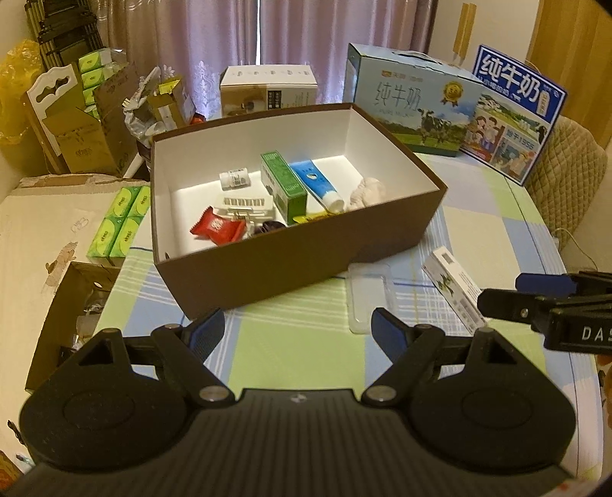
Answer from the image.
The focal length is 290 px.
From where this photo was taken, how far away is the brown box located at (306, 264) in m? Tell me briefly. Answer: Somewhere near 0.317 meters.
What's the range from the camera to the red sweet wrapper located at (216, 228) in m? Tell me briefly. Answer: About 0.381 meters.
Does the camera see the white carton located at (455, 291) from a shorter distance than the white package located at (268, 90)? Reply YES or NO. Answer: YES
Find the depth of the green carton located at (283, 182). I need it in m. Tell me briefly. Answer: Depth: 0.397 meters.
Report the depth value at the small white bottle located at (234, 180). I need it in m. Tell me briefly. Answer: The depth is 0.452 meters.
Which is the more faraway one, point (446, 257) or point (338, 174)? Tell me briefly. Answer: Point (338, 174) is the farther one.
